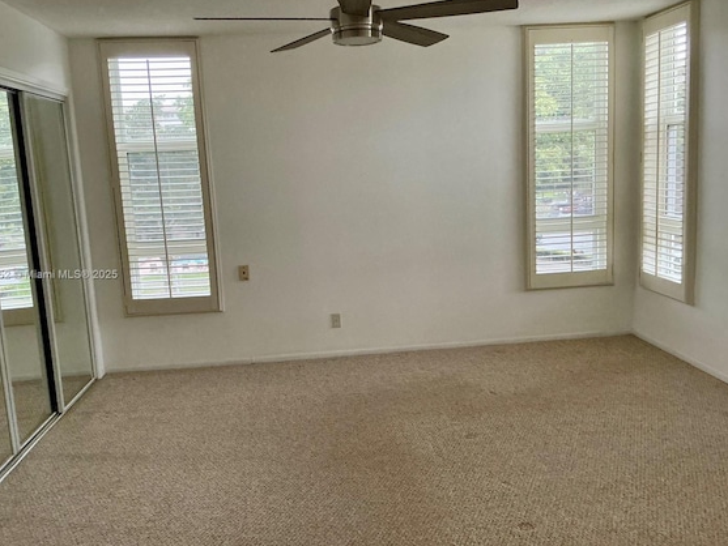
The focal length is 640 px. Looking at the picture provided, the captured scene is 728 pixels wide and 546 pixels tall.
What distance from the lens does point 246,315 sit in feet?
16.2

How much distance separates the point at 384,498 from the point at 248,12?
9.59 ft

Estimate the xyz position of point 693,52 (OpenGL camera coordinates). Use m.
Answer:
(2.12, 1.42, -4.13)

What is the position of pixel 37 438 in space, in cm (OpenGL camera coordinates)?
(-188, -95, -371)

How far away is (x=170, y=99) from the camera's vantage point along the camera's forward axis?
4597 millimetres

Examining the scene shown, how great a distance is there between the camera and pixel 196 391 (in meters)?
4.42

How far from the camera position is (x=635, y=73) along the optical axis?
4.86 m

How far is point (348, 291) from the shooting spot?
4973 millimetres

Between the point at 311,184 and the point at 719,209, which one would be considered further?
the point at 311,184

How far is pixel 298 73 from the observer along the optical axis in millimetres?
4685

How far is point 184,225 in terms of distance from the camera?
4.73 m

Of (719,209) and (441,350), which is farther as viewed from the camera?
(441,350)

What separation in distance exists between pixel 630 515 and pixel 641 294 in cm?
280

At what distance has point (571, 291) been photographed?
16.9 feet

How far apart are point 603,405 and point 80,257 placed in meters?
3.62

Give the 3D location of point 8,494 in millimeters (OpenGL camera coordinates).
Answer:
(-1696, -1057, -3082)

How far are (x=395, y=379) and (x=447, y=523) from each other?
1819mm

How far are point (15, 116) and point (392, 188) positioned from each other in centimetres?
252

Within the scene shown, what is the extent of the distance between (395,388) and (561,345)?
5.14ft

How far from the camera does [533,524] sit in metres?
2.62
